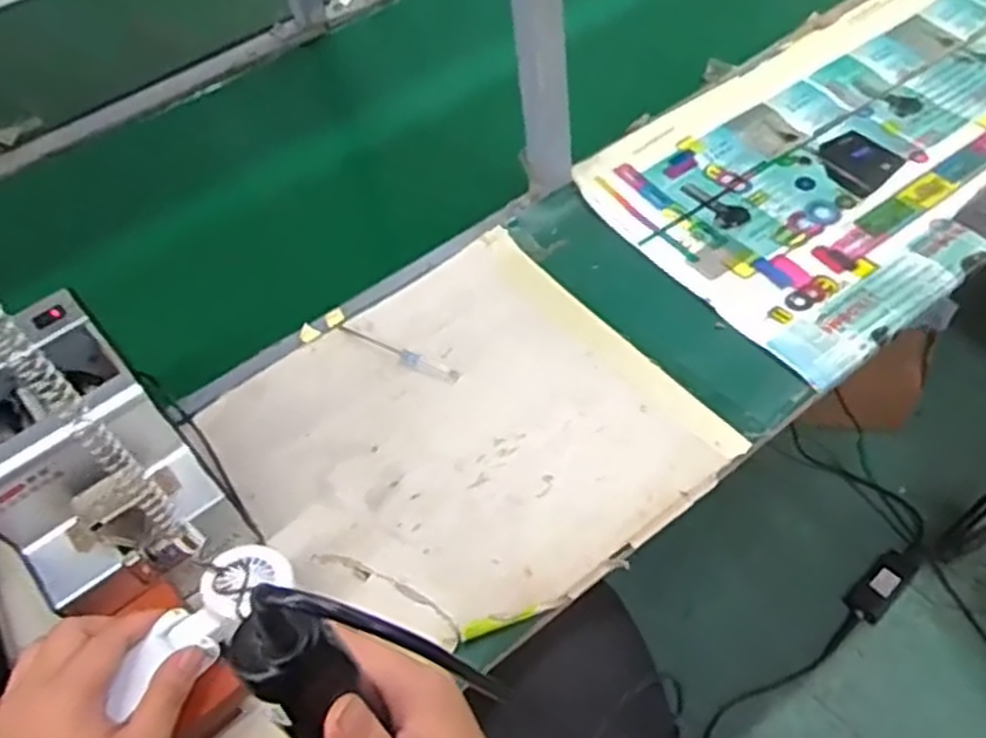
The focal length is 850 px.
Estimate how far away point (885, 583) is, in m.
1.361
